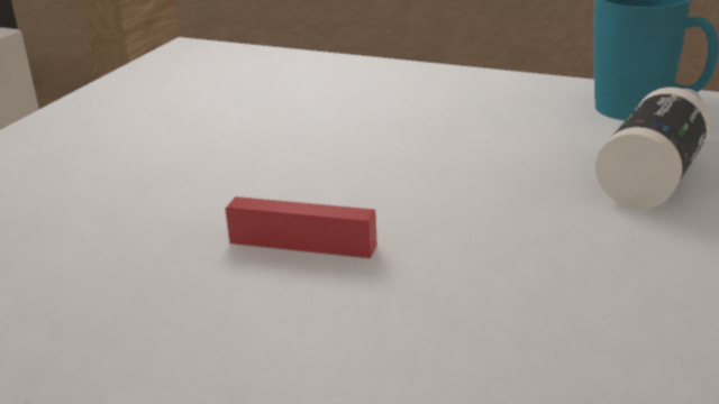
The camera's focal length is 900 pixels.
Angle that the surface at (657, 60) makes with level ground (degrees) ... 86
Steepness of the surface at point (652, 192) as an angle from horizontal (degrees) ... 90
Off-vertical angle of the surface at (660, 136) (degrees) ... 66
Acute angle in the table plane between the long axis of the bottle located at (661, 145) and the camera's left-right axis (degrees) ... 58
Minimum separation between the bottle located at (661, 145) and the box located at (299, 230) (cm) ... 19.4
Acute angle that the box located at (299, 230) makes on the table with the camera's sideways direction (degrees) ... 16
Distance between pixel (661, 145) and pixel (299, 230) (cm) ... 29.3
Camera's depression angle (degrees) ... 28
